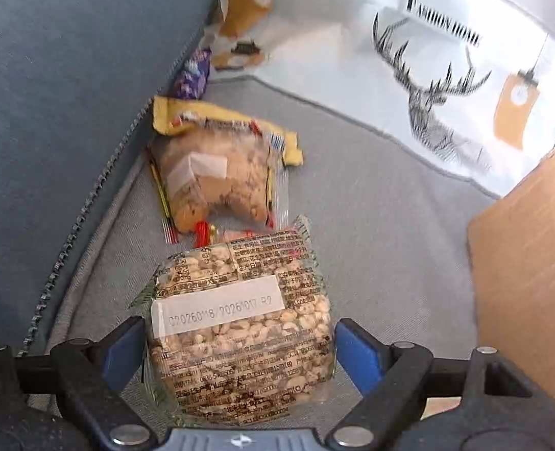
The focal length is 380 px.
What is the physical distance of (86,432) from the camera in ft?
0.199

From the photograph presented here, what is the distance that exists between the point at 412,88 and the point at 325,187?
0.249m

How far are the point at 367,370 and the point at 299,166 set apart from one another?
224 mm

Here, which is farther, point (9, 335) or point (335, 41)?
point (335, 41)

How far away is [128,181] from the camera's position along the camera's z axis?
0.256 meters

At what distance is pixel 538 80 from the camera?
0.435 m

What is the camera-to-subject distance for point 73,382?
7.1cm

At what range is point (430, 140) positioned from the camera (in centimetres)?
40.2

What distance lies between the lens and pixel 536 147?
47.7 centimetres

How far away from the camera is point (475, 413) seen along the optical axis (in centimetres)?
6.4

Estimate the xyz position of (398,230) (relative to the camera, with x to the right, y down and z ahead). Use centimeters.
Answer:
(10.2, 0.4, 30.9)

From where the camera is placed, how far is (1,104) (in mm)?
103

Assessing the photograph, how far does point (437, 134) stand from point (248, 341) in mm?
380

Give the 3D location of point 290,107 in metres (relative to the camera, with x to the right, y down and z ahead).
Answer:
(0.013, -0.110, 0.343)

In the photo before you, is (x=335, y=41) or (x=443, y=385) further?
(x=335, y=41)

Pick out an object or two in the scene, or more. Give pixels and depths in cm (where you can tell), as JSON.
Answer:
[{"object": "yellow-edged biscuit pack", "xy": [214, 177], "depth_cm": 23.9}, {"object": "clear-wrapped square puffed-grain cake", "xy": [240, 325]}, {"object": "purple packet", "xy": [194, 72], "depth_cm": 32.6}]

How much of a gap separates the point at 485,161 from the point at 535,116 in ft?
0.544
